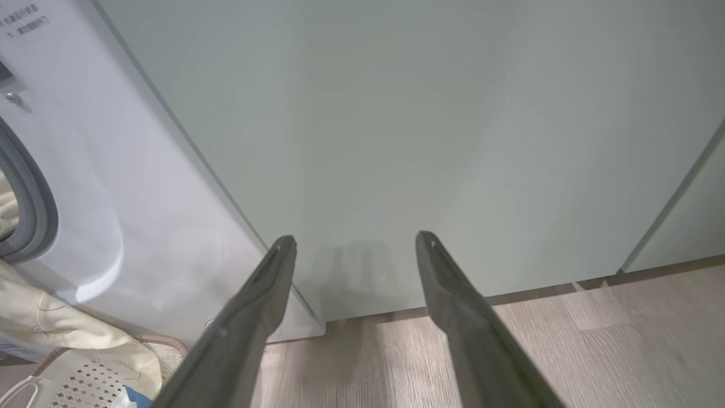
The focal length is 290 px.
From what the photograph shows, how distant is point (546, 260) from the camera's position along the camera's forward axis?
0.351m

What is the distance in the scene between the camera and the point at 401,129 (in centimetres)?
20.9

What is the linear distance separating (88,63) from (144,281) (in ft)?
0.811

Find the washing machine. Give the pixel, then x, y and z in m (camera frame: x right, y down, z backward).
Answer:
[154, 169], at (-0.158, -0.026, -0.215)

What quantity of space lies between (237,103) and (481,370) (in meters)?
0.191

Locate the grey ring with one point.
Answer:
(33, 187)

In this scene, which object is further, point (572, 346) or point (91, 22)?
point (572, 346)

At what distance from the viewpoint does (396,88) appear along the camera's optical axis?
0.615 ft

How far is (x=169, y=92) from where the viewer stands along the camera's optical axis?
6.94 inches

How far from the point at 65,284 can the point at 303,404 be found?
0.357m

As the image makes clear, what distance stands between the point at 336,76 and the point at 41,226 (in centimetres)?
34.1

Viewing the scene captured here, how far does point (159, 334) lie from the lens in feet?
1.360

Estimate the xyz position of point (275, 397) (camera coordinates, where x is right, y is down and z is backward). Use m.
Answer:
(-0.133, 0.298, -0.436)

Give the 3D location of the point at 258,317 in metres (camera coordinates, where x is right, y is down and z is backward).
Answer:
(-0.026, 0.029, -0.072)

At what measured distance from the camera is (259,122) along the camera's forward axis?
7.68 inches

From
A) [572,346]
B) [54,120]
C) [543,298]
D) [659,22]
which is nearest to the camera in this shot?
[659,22]

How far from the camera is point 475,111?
204 millimetres

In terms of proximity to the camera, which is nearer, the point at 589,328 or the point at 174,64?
the point at 174,64

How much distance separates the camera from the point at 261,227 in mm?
269
